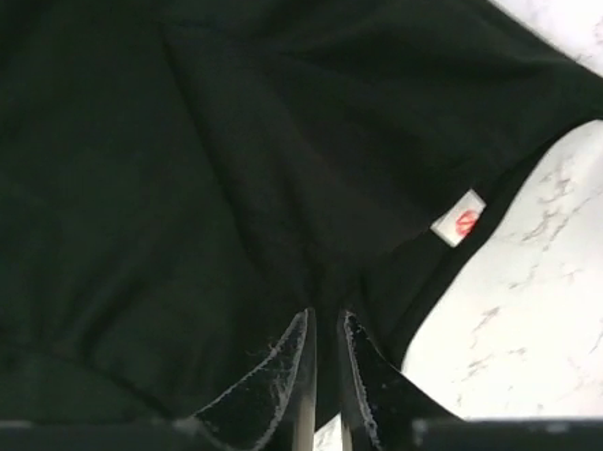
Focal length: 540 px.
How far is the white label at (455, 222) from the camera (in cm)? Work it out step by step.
Actual span ≈ 3.1 cm
Edge pixels: (441, 237), (480, 199)
Span in the image = sqrt((480 - 441)^2 + (237 - 199)^2) = 54 px
Distance from the camera = focal length * actual span / span in the image = 540 * 3.1 / 54 = 31.0 cm
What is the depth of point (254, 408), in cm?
8.4
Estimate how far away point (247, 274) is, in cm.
30.8
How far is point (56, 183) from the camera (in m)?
0.295
